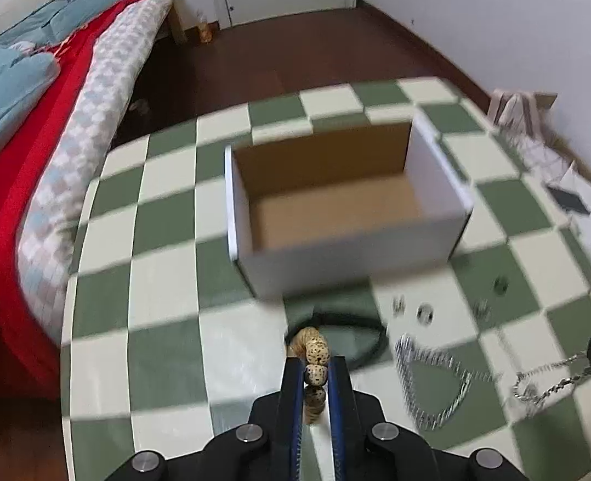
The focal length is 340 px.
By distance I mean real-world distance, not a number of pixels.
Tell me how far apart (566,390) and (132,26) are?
1397 millimetres

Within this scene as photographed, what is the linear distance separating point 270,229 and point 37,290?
31.7 centimetres

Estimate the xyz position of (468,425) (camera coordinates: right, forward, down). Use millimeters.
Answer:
(131, 202, 137)

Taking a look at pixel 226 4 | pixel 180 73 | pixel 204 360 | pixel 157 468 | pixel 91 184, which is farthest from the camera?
pixel 226 4

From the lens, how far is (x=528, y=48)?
2.489 ft

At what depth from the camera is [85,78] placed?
0.637 meters

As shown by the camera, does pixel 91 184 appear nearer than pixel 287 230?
No

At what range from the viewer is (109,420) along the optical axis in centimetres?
23.3

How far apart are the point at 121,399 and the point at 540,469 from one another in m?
0.361

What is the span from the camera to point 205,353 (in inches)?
10.32

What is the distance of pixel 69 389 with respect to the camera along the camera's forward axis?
0.825 feet

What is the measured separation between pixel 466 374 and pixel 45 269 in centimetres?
47.7

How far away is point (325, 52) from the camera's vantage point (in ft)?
4.901

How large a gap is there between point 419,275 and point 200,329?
0.197 meters

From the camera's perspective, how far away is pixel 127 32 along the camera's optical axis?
2.839 feet

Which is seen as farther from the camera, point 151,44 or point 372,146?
point 151,44

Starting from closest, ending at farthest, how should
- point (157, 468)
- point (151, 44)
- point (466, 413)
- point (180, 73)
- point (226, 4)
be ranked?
point (157, 468)
point (466, 413)
point (151, 44)
point (180, 73)
point (226, 4)

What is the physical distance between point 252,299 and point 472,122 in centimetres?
37.3

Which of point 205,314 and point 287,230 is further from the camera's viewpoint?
point 287,230

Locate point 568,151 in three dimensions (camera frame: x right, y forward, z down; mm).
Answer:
(764, 702, -281)

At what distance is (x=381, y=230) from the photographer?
0.756 ft

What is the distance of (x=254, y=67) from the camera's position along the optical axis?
147.1 centimetres

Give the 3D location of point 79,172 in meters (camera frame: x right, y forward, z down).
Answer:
(-0.353, 0.462, -0.120)
